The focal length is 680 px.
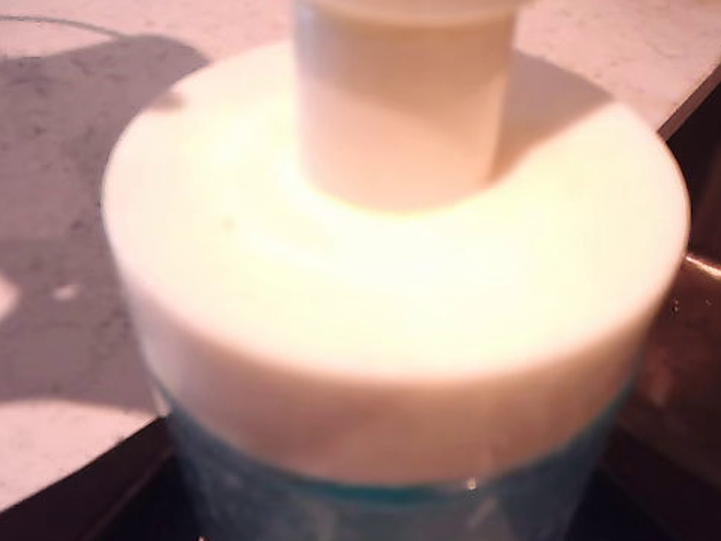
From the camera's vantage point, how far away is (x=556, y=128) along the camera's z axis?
7.2 cm

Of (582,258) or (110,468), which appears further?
(110,468)

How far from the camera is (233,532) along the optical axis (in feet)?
0.26

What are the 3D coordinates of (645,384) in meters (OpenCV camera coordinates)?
(0.192, 0.077, 0.462)

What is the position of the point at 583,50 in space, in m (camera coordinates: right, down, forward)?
(0.114, -0.113, 0.348)

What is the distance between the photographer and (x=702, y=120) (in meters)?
0.43

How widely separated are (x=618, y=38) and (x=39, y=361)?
12.53 inches

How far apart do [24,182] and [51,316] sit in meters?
0.07

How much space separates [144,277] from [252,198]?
12 mm

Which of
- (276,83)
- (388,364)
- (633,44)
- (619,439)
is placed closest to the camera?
(388,364)

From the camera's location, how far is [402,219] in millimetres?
63

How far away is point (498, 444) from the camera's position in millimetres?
61

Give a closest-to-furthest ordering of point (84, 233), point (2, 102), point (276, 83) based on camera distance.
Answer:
1. point (276, 83)
2. point (84, 233)
3. point (2, 102)

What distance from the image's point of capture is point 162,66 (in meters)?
0.32

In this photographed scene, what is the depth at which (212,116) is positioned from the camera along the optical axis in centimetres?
7.3

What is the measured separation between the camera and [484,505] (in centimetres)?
6.7

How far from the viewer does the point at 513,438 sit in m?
0.06

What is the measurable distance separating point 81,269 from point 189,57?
14.5 cm

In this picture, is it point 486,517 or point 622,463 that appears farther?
point 622,463

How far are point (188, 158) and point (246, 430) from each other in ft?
0.09

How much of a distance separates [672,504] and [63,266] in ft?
0.63

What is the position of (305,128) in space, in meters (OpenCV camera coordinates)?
(-0.005, -0.013, 0.063)

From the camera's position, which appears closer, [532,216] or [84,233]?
[532,216]
